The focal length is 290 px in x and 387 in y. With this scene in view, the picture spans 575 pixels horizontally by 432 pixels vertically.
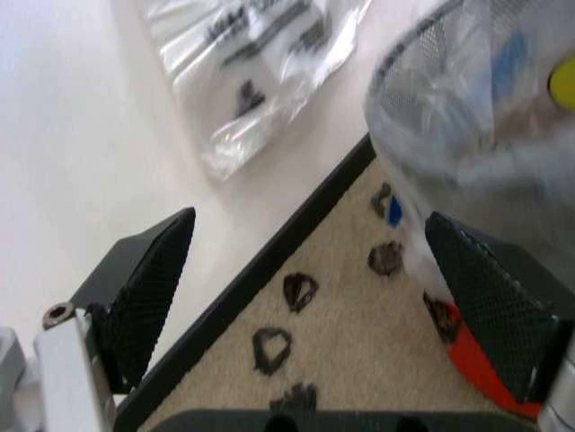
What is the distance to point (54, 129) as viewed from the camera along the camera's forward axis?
11.87 inches

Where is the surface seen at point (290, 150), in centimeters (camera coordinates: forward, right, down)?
(49.5, 0.6, -8.7)

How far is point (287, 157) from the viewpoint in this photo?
1.622 ft

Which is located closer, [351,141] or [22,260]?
[22,260]

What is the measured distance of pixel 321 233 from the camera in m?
0.562

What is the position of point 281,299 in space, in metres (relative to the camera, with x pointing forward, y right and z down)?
(0.508, -0.009, 0.104)

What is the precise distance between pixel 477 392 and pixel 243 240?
0.354m

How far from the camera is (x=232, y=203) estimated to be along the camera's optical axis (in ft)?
1.491

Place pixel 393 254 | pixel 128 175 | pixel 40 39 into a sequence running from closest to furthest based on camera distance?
pixel 40 39 → pixel 128 175 → pixel 393 254

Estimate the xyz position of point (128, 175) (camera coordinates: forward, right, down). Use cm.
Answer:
(35.5, -19.4, -4.1)

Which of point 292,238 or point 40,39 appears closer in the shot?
point 40,39

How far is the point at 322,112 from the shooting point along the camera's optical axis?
51.5cm

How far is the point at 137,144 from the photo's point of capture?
0.352 meters

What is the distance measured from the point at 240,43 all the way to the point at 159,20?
8.7cm

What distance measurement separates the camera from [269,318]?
49.6cm

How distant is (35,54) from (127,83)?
0.079 meters

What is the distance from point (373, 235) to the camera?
522 millimetres

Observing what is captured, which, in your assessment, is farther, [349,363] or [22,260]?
[349,363]

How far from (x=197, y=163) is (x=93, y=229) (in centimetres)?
13.9

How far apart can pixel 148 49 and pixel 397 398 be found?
0.436 meters

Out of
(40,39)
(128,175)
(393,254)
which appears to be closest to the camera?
(40,39)

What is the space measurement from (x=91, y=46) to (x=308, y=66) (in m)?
0.271

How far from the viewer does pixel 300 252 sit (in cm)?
55.3
